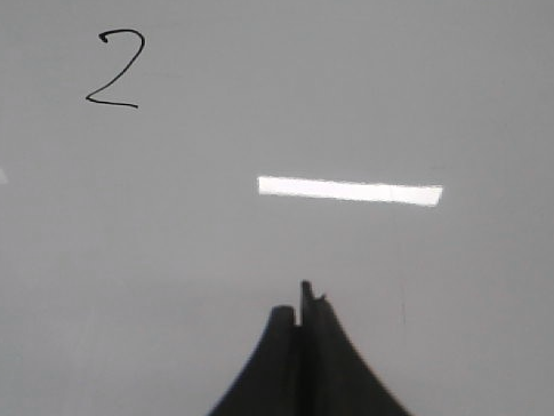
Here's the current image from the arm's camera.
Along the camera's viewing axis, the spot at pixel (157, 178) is 376 millimeters out.
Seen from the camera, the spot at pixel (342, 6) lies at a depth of 380 millimeters.
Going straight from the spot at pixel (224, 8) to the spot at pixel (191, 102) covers 69 millimeters.
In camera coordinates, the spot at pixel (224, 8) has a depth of 383 millimeters.
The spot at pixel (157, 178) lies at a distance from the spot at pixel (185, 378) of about 131 millimeters.
